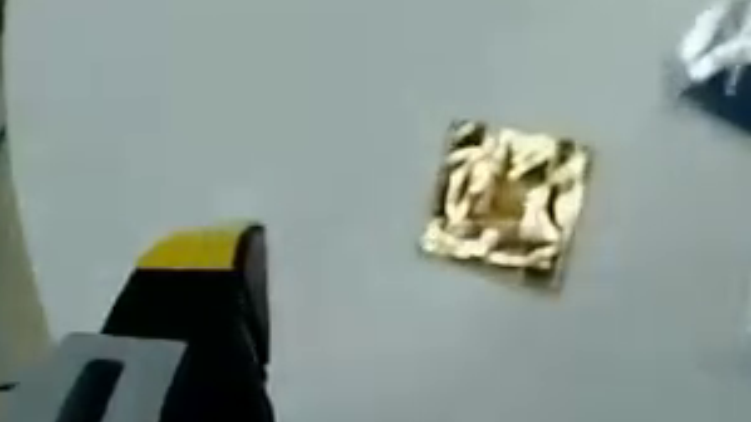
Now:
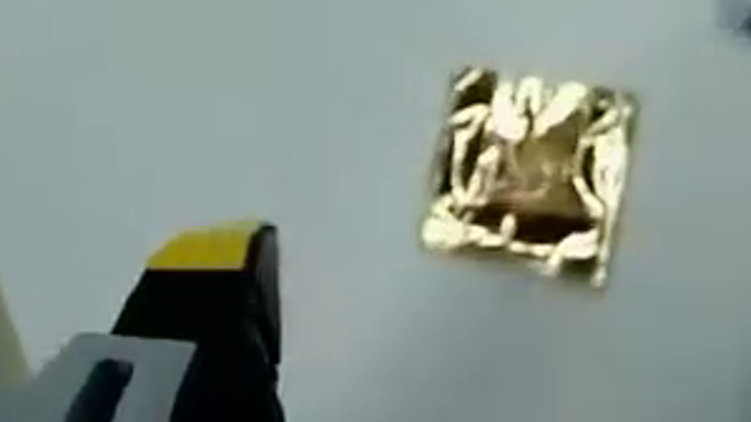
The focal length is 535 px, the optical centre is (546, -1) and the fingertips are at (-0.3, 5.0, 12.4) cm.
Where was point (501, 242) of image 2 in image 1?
[482, 254]
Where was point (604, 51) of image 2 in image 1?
[568, 110]
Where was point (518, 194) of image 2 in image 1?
[497, 219]
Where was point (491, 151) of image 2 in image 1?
[478, 185]
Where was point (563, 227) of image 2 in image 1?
[530, 245]
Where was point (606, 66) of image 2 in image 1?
[569, 123]
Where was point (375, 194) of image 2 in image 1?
[378, 211]
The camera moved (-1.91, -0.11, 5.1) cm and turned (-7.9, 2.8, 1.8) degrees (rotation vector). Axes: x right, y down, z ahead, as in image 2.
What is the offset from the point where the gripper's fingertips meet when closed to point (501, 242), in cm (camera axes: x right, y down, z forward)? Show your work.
Same point in image 1: (482, 254)
Lens distortion: too large to triangulate
Estimated depth ≈ 15.5 cm
Right of the camera ≈ -1.4 cm
Down from the camera ≈ 7.6 cm
Offset = (right, down, depth) − fingertips = (-1.4, 7.6, 15.5) − (-0.3, 5.0, 12.4) = (-1.1, 2.6, 3.1) cm
Is that point where the fingertips would close? no
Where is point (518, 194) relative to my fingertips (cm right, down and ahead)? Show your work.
Same point in image 1: (497, 219)
Lens distortion: too large to triangulate
Estimated depth ≈ 16.1 cm
Right of the camera ≈ -0.9 cm
Down from the camera ≈ 6.2 cm
Offset = (right, down, depth) − fingertips = (-0.9, 6.2, 16.1) − (-0.3, 5.0, 12.4) = (-0.6, 1.2, 3.7) cm
Is that point where the fingertips would close? no
